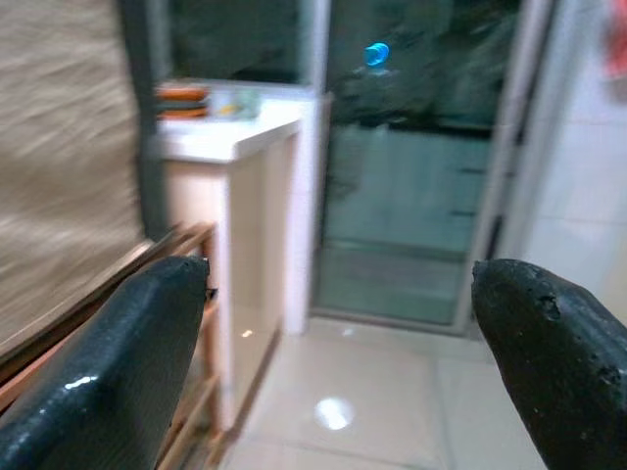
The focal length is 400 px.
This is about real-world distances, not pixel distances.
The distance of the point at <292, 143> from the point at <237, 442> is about 0.803 meters.
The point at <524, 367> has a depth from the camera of 0.082 meters.
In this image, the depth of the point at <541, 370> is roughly 0.077 meters.
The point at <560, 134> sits 1.062 meters from the camera.
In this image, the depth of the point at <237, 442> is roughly 0.995 meters.
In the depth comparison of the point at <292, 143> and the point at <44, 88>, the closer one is the point at <44, 88>.
